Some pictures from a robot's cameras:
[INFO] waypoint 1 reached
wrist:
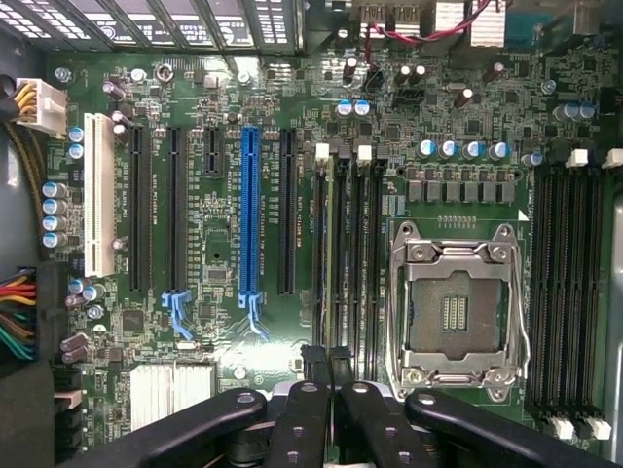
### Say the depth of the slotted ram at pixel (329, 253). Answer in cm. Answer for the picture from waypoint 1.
21.6cm from the camera.

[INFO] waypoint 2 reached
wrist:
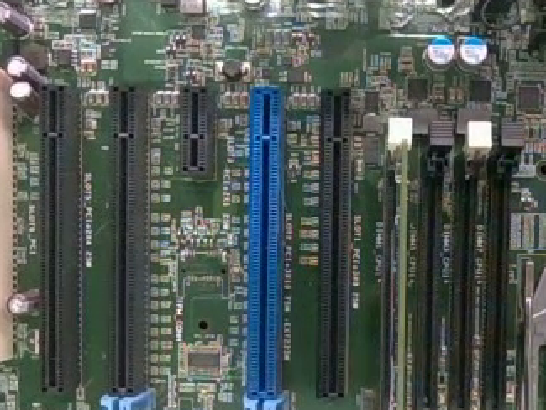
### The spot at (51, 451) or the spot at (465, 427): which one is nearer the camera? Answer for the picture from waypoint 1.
That's the spot at (465, 427).

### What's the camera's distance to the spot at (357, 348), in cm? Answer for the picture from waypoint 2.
I'd say 19.7cm.

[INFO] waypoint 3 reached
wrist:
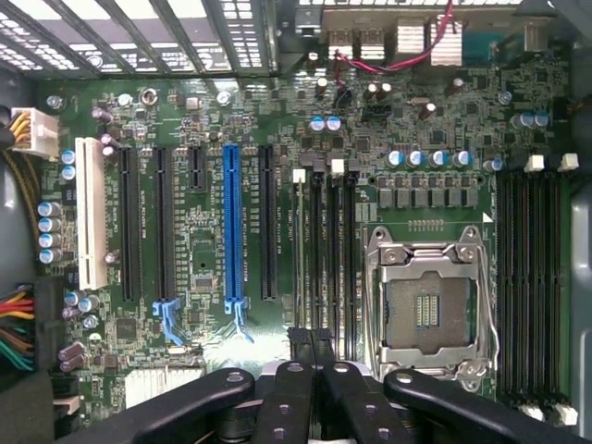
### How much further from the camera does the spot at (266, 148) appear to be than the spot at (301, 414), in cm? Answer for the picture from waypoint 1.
Depth difference is 12.2cm.

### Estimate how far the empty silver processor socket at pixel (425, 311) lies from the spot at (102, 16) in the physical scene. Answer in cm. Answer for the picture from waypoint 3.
My estimate is 22.5cm.

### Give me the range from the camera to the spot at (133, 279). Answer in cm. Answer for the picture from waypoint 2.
Roughly 20.6cm from the viewpoint.

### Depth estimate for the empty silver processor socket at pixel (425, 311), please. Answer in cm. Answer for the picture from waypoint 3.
It's 22.1cm away.

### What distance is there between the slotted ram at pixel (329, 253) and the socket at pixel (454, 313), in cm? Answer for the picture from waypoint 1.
7.9cm

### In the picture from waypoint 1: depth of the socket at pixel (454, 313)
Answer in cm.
Approximately 21.7cm.

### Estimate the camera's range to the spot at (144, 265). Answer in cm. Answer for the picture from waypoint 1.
Close to 21.3cm.

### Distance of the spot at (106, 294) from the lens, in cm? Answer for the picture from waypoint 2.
Maybe 20.9cm.

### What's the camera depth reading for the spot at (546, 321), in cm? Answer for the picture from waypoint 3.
About 22.4cm from the camera.

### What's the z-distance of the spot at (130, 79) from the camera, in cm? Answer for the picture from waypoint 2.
Close to 21.3cm.

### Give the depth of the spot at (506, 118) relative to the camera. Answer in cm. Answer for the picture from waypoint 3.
Looks like 22.2cm.

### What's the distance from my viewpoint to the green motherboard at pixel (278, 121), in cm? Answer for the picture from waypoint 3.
Estimated at 21.9cm.

